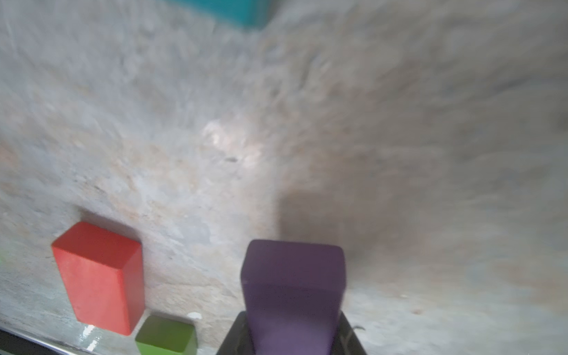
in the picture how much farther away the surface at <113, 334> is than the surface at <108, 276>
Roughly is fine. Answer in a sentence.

The surface at <113, 334> is farther from the camera than the surface at <108, 276> by 7 centimeters.

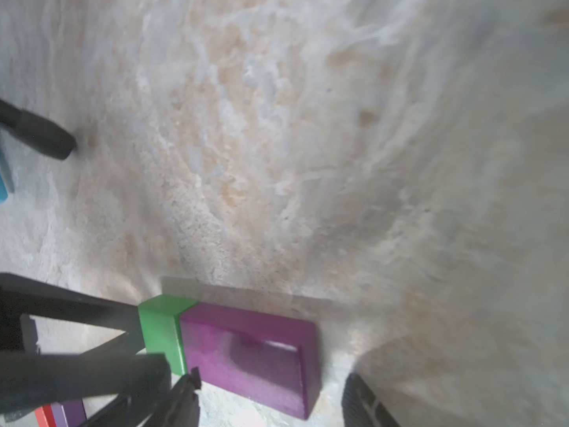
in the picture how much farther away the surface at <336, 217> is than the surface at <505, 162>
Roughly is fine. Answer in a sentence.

The surface at <336, 217> is farther from the camera than the surface at <505, 162> by 2 centimeters.

